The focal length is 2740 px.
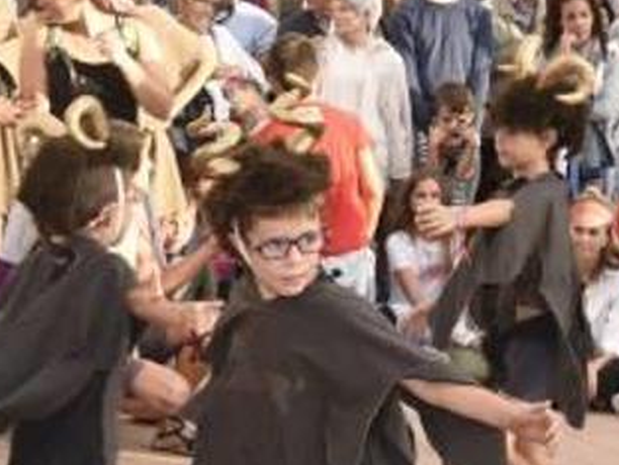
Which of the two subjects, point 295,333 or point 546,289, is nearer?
point 295,333

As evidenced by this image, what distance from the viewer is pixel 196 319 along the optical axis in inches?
262

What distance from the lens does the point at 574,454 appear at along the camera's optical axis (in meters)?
10.5

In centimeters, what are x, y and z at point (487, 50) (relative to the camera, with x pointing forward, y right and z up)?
(1290, 83, 85)

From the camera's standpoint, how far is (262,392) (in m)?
6.08

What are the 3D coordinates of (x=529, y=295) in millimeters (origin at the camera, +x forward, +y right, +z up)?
(8398, 672, -194)

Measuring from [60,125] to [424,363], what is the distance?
371 centimetres

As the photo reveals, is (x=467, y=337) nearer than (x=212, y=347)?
No

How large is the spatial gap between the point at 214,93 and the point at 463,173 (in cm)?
119

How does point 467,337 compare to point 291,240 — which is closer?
point 291,240

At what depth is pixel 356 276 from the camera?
11234mm

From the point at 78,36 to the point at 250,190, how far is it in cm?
454

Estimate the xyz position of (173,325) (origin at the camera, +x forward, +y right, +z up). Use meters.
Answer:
(6.74, -0.34, -0.23)

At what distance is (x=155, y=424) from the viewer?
34.8ft

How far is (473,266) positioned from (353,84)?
152 inches

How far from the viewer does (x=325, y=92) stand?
12.3m

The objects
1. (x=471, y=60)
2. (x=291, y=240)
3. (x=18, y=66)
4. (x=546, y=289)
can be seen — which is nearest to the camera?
(x=291, y=240)

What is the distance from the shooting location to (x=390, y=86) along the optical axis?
12270 millimetres

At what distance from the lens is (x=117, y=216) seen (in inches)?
278

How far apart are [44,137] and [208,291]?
1.74m

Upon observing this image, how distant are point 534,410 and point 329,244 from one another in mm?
5053

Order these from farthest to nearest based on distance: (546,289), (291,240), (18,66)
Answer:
(18,66)
(546,289)
(291,240)

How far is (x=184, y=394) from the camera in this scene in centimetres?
778
